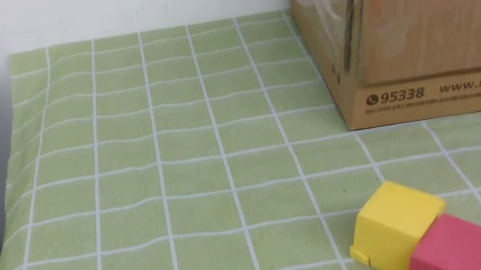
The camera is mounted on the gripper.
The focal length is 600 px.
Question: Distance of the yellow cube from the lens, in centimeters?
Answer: 32.7 centimeters

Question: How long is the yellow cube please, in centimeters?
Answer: 4.8 centimeters

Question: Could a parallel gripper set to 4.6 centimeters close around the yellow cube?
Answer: Yes

